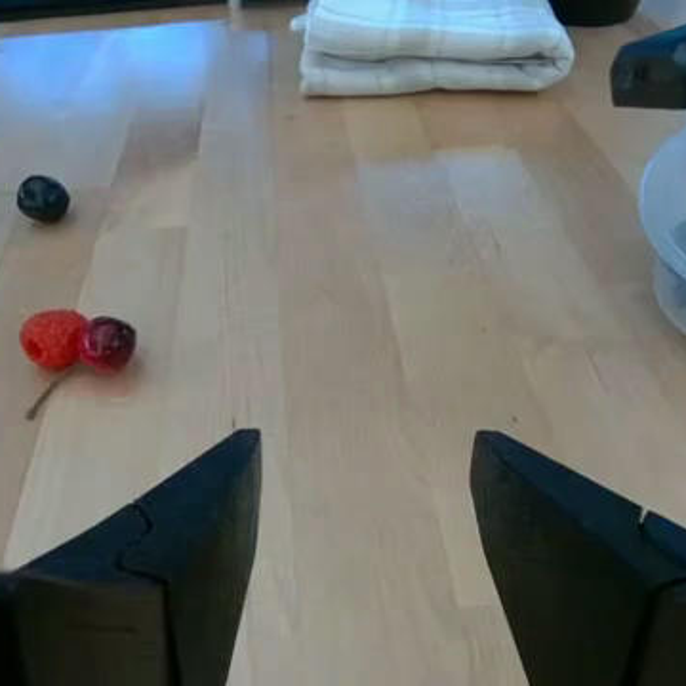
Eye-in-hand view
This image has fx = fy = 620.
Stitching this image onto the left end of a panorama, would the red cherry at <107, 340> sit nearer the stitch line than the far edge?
No.

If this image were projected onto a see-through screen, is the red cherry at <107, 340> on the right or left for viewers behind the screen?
Right.

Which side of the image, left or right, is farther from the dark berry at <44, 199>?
Right.

